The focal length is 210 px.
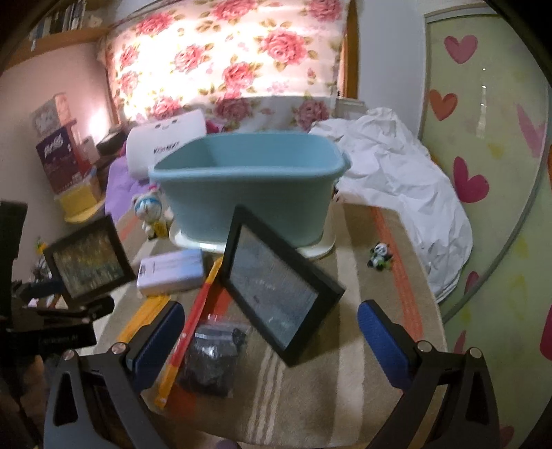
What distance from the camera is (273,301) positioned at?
247 millimetres

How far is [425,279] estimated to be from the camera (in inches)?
12.19

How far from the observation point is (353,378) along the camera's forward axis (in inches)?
8.23

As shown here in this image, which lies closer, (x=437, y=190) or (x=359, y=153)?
(x=437, y=190)

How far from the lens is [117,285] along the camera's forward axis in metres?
0.316

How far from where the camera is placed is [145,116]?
94.9cm

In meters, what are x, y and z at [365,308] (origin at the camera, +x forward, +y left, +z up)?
(0.100, -0.049, -0.036)

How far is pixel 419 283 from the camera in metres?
0.306

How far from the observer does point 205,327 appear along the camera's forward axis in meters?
0.266

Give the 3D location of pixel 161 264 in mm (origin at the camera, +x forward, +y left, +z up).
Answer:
(325, 188, -43)

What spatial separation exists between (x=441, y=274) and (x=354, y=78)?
3.109 ft

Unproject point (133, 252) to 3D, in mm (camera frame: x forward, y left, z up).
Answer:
(390, 302, -28)

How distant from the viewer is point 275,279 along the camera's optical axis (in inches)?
9.51

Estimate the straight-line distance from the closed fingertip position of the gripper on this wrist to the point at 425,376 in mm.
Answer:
98

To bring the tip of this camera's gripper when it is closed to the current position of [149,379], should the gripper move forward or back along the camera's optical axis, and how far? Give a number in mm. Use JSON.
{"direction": "back", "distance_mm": 66}

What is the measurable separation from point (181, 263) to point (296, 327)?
0.216 meters

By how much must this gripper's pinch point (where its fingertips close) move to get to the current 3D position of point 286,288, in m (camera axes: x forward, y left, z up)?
(0.100, -0.014, -0.018)

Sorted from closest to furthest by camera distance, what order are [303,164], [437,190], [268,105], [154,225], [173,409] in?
1. [173,409]
2. [154,225]
3. [303,164]
4. [437,190]
5. [268,105]

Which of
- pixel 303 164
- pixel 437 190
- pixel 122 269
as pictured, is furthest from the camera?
pixel 437 190

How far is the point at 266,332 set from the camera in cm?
25.7

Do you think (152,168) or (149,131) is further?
(149,131)

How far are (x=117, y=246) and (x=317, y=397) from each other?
1.287 feet

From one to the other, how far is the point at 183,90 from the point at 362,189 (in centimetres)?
102.9

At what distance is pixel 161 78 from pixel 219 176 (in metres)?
1.109

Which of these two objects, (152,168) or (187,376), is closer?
(187,376)

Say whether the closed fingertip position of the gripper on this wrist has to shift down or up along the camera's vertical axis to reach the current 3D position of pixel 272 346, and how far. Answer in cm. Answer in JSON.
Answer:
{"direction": "down", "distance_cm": 10.2}

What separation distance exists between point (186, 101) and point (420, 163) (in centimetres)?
115.1
